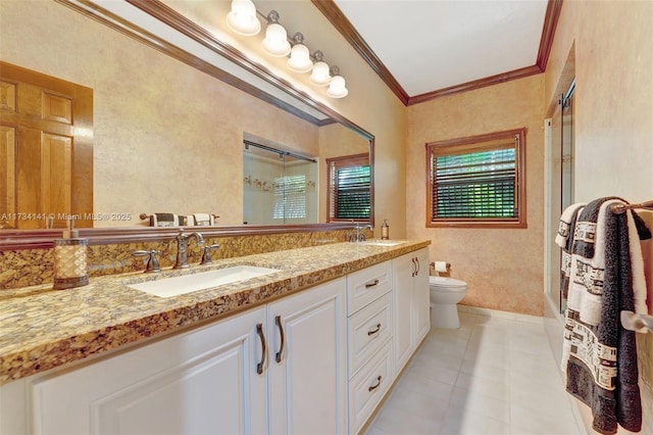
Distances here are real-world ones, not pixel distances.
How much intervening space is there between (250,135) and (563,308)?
7.55 ft

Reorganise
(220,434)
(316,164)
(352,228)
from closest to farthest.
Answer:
1. (220,434)
2. (316,164)
3. (352,228)

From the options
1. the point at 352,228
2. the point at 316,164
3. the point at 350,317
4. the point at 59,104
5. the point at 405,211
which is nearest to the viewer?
the point at 59,104

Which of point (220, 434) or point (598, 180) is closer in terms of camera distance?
point (220, 434)

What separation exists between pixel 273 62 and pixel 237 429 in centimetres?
168

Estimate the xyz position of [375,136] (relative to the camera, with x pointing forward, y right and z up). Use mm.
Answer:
(2672, 469, 769)

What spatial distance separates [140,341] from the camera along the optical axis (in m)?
0.56

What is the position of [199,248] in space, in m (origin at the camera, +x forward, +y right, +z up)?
(1.22, -0.55, -0.13)

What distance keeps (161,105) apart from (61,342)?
3.03 ft

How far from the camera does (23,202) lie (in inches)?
30.7

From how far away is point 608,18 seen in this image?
1.08m

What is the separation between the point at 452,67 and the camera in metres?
2.74

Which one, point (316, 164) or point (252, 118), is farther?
point (316, 164)

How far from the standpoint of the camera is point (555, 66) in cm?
214

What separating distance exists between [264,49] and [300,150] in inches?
22.8

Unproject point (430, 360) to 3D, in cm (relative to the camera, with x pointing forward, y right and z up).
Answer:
(206, 76, -105)

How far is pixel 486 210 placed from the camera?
2.95 meters

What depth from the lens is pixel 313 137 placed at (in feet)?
6.32

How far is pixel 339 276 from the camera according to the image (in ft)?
3.80

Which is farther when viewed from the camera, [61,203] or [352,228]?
[352,228]

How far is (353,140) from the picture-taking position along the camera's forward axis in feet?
7.64

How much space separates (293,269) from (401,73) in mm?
2571

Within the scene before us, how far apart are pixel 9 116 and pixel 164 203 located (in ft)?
1.53
